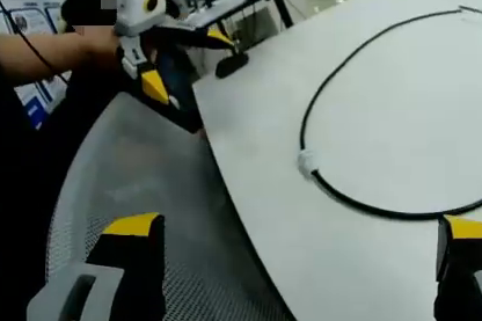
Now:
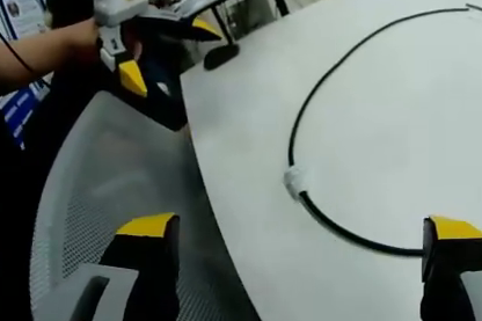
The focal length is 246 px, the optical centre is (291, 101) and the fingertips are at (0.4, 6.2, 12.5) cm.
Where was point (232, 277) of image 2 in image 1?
[254, 265]
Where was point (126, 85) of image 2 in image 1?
[148, 92]
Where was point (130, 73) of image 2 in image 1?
[151, 82]
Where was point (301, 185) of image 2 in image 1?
[312, 166]
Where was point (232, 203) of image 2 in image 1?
[251, 198]
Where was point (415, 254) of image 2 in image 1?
[418, 218]
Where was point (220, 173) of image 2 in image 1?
[237, 167]
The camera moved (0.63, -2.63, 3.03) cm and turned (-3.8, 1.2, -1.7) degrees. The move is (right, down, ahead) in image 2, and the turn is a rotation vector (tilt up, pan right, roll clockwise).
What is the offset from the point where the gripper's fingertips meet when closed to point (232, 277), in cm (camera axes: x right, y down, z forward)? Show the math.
Same point in image 1: (254, 265)
Lens distortion: too large to triangulate
Depth by eye ~ 21.9 cm
Right of the camera ~ -6.6 cm
Down from the camera ~ 19.8 cm
Offset = (right, down, depth) - fingertips = (-6.6, 19.8, 21.9) - (0.4, 6.2, 12.5) = (-7.0, 13.6, 9.4) cm
Would the fingertips close on that exact spot? no
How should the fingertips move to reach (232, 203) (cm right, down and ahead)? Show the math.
Same point in image 1: (251, 198)
Lens distortion: too large to triangulate
Depth by eye ~ 25.9 cm
Right of the camera ~ -6.7 cm
Down from the camera ~ 11.6 cm
Offset = (right, down, depth) - fingertips = (-6.7, 11.6, 25.9) - (0.4, 6.2, 12.5) = (-7.1, 5.4, 13.4) cm
Would the fingertips close on that exact spot? no
